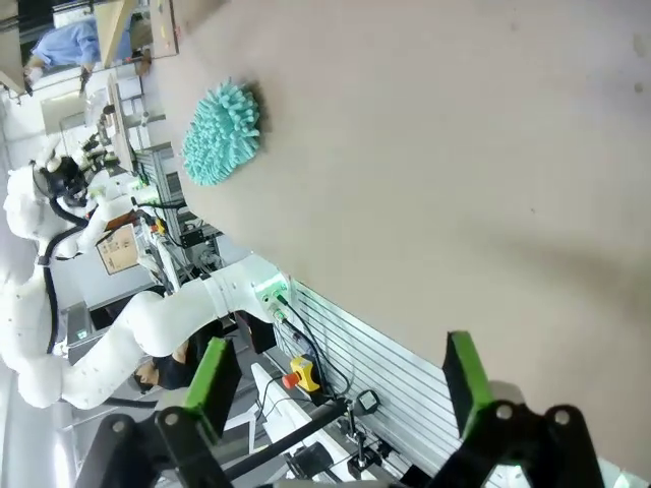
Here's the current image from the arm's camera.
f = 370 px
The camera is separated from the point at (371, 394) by 29.8 inches.
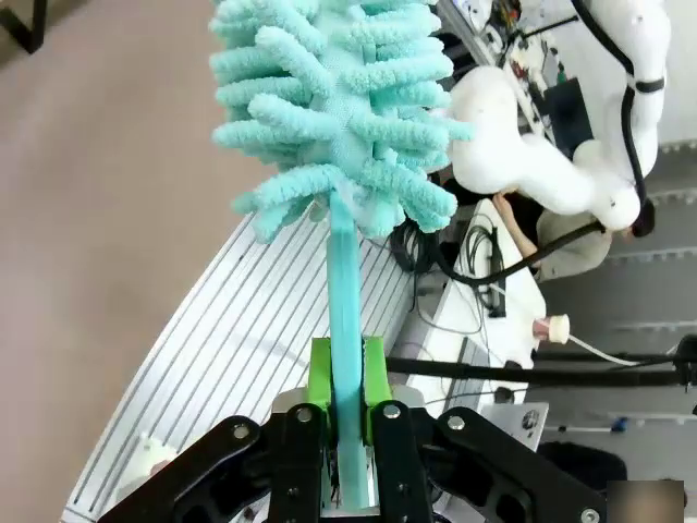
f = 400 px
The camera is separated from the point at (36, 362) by 13.7 inches.
